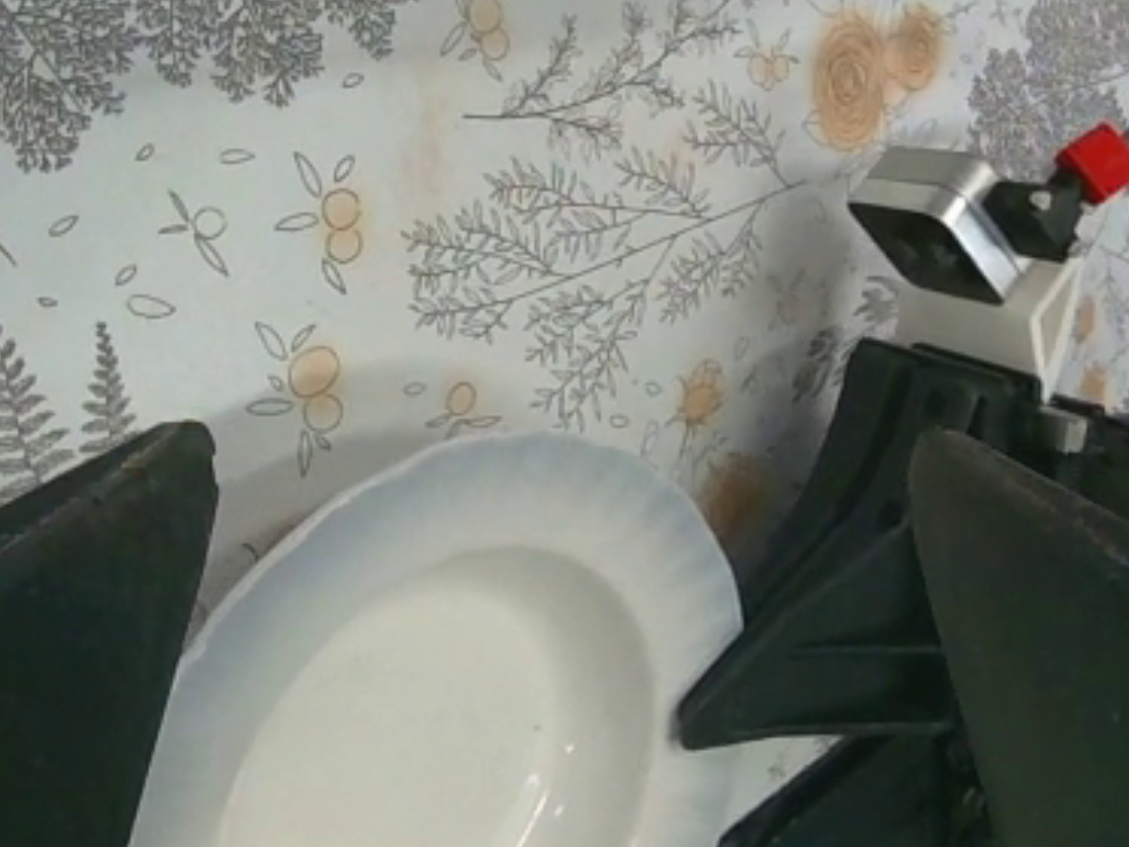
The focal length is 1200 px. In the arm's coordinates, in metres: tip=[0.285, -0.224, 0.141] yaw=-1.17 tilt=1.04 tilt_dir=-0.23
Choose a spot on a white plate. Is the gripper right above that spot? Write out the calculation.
White plate: at (429, 809)
Spot straight below the gripper: (130, 356)
Gap right in the image ≈ 0.069 m
Gap up in the image ≈ -0.119 m
Image right, in the arm's axes = (cos(yaw), sin(yaw)) = (cos(-1.17), sin(-1.17)) = (0.390, -0.921)
Image up, in the arm's axes = (-sin(yaw), cos(yaw)) = (0.921, 0.390)
Move = gap right · image right + gap up · image up = 0.069 · (0.390, -0.921) + (-0.119) · (0.921, 0.390) = (-0.083, -0.110) m
Goal = tip + move = (0.285, -0.224) + (-0.083, -0.110) = (0.202, -0.334) m
Distance to move = √((-0.083)² + (-0.110)²) = 0.138 m
Lined up (within 0.02 m)? 0.138 ≥ 0.02, so no
